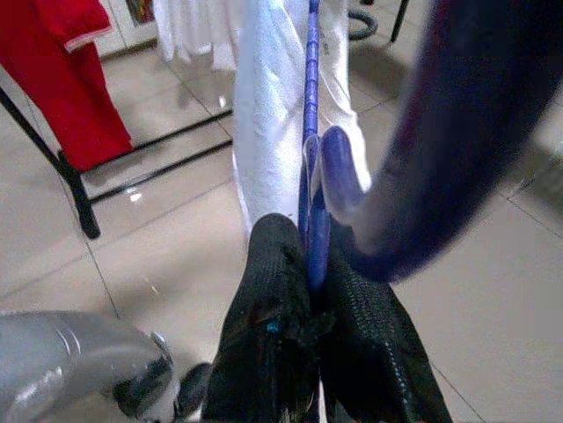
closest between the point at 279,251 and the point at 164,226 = point at 279,251
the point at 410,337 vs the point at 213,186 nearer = point at 410,337
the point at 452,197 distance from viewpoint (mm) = 53
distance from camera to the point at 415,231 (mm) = 56
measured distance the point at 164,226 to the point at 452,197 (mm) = 991
